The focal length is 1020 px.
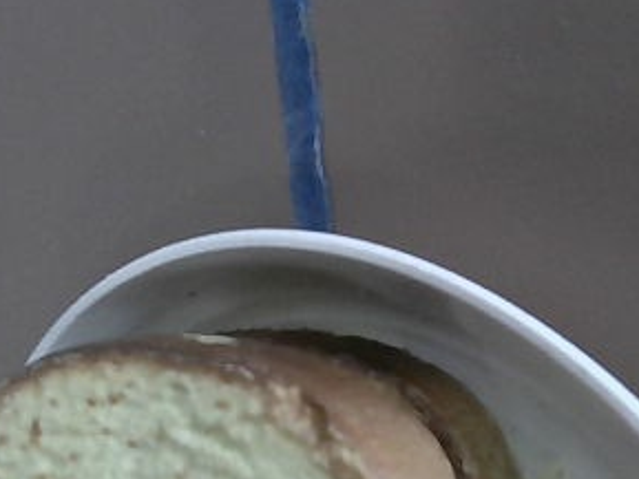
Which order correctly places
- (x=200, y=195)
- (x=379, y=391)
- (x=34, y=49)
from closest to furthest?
1. (x=379, y=391)
2. (x=200, y=195)
3. (x=34, y=49)

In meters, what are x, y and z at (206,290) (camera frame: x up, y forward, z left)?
(-0.011, 0.209, 0.023)

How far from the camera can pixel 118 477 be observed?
17.5 cm

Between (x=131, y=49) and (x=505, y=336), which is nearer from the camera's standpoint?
(x=505, y=336)

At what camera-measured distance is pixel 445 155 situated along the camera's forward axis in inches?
7.62

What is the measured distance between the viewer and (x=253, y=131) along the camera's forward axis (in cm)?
22.1

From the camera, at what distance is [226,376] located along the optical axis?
16.3cm

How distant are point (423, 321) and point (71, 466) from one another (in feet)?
0.23

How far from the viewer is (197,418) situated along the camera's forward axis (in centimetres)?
16.5

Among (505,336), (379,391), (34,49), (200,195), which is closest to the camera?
(379,391)

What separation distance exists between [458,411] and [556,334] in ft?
0.07

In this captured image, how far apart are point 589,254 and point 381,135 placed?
1.87 inches

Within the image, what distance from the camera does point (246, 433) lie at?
15.9 cm

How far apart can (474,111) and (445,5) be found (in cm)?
2.0

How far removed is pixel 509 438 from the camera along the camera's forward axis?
0.19 meters

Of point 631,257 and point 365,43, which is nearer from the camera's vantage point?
point 631,257

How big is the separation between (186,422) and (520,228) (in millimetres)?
69

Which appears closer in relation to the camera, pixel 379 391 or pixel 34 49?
pixel 379 391

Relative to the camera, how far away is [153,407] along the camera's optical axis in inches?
6.72

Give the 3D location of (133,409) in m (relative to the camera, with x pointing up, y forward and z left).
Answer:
(-0.029, 0.174, 0.032)

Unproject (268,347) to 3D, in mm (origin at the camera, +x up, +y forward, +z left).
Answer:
(-19, 178, 9)

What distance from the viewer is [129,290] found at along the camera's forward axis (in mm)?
209

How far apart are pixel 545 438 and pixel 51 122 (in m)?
0.15
